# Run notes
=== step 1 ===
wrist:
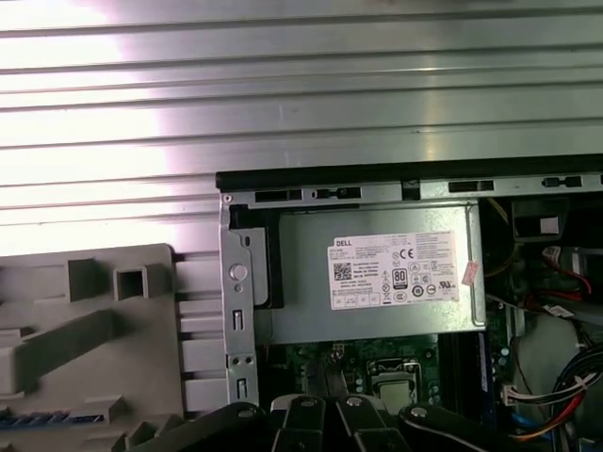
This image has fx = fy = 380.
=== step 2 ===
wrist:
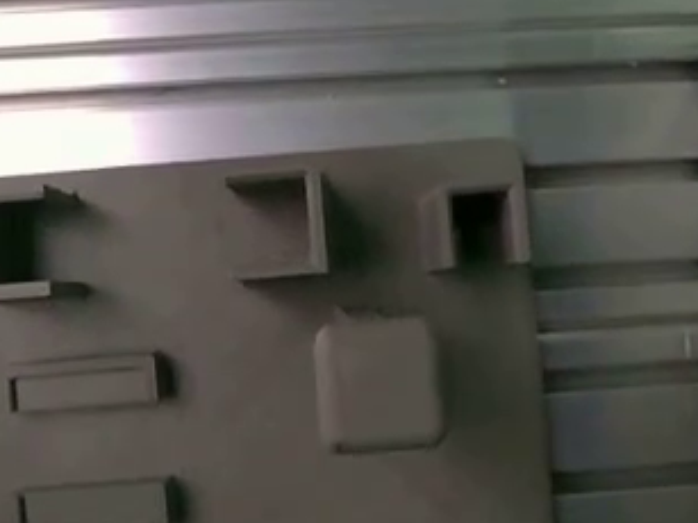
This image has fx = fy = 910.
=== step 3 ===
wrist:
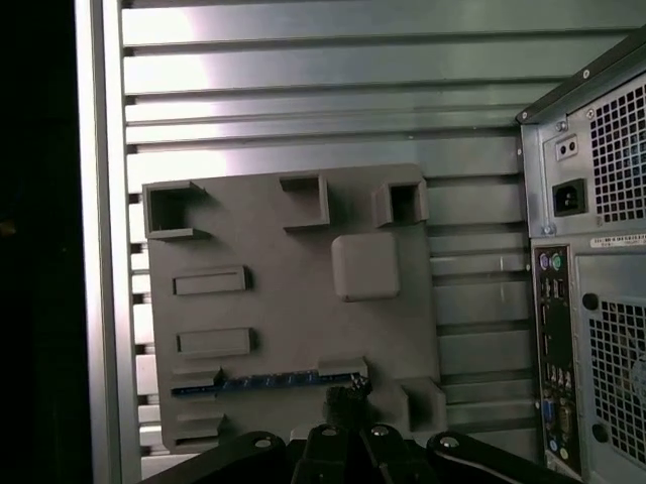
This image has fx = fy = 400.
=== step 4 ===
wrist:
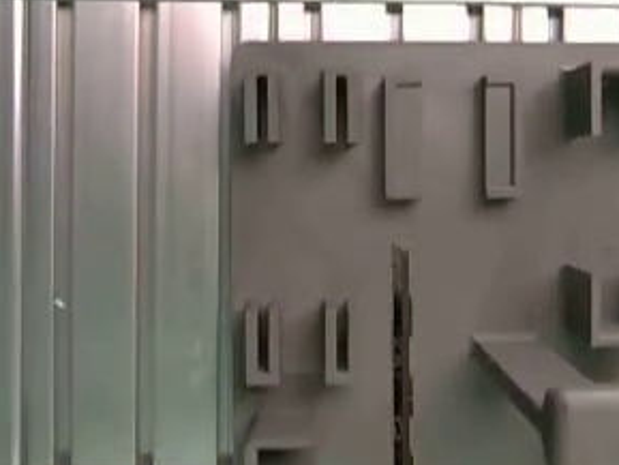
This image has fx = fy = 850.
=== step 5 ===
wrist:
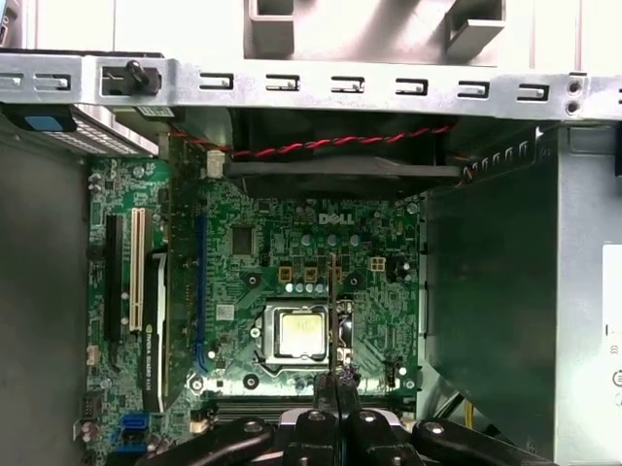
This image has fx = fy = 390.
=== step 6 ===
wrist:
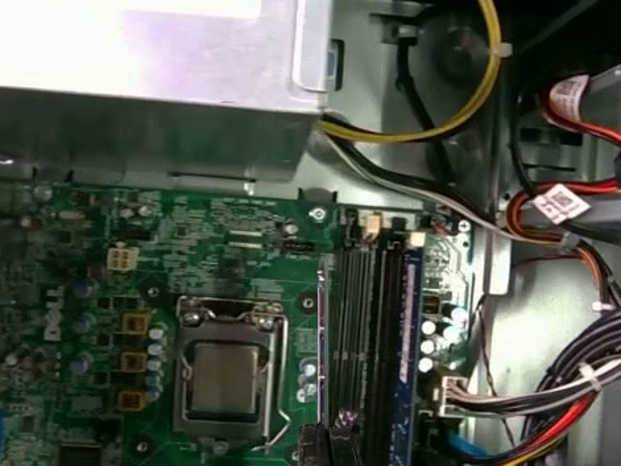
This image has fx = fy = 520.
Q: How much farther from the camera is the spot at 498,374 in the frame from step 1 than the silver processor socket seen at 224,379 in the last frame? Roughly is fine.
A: 113 millimeters
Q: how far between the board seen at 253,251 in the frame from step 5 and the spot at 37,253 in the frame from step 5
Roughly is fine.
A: 133 millimeters
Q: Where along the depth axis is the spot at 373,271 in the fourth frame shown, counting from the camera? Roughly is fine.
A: 408 millimeters
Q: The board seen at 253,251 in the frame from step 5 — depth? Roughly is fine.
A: 283 millimeters
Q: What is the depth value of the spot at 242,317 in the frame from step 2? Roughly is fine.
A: 340 millimeters
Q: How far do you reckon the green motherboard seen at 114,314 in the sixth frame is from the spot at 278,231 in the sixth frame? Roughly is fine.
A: 88 millimeters
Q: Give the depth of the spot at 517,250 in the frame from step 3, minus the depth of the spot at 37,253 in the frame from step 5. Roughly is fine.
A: 99 millimeters
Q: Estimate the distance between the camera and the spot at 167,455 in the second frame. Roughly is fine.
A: 339 millimeters
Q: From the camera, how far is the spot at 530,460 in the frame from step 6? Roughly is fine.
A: 214 millimeters
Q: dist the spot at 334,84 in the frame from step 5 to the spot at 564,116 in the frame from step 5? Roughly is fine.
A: 83 millimeters
